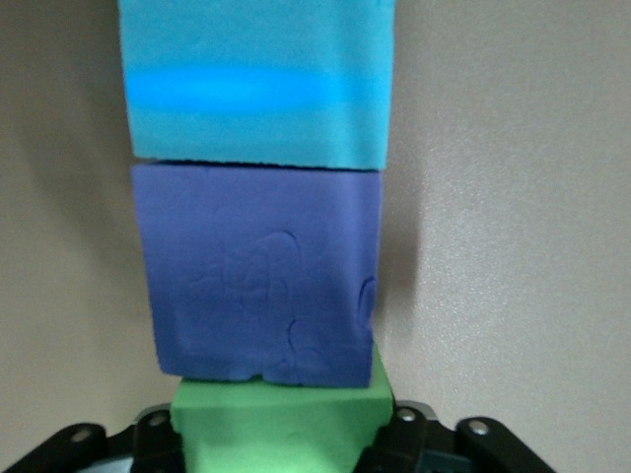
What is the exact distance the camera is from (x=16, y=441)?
0.20 meters

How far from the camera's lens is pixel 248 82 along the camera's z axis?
0.266ft

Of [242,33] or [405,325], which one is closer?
[242,33]

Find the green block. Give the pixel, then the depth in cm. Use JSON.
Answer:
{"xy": [276, 423], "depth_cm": 9.8}

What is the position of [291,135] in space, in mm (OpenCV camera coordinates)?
(-6, -22, 83)

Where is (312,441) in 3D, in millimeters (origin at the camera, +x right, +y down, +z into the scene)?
(-1, 54, 100)

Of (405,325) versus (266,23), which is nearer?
(266,23)

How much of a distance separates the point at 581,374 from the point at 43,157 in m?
0.24

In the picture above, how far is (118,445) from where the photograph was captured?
4.22 inches

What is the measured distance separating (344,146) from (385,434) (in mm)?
76

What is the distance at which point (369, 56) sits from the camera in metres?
0.08

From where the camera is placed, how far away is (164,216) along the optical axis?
91mm

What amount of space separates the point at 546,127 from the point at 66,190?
0.18m

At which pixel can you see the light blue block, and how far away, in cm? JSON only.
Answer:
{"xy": [255, 80], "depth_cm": 8.1}

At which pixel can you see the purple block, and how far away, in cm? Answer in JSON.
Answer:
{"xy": [261, 286], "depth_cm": 9.4}

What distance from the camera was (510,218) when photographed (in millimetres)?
143

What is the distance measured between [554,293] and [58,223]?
0.672 ft

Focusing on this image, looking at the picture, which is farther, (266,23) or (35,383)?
(35,383)

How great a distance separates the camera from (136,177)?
0.292ft

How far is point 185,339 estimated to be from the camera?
0.329ft
